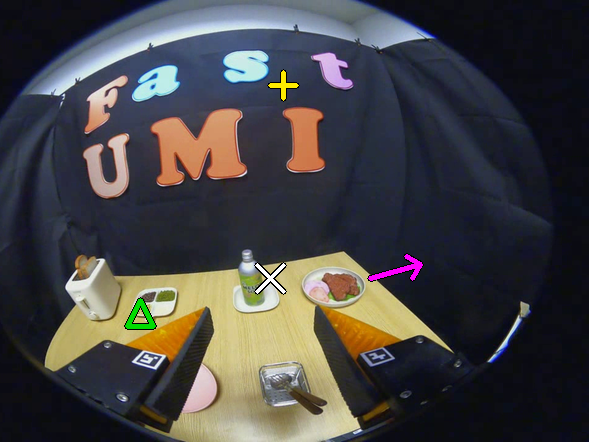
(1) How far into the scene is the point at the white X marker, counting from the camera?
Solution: 0.660 m
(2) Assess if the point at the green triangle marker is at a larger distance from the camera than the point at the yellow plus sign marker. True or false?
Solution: false
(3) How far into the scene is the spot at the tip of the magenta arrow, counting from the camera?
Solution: 0.806 m
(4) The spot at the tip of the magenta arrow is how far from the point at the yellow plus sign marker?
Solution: 1.076 m
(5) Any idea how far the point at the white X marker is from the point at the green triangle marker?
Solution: 0.456 m
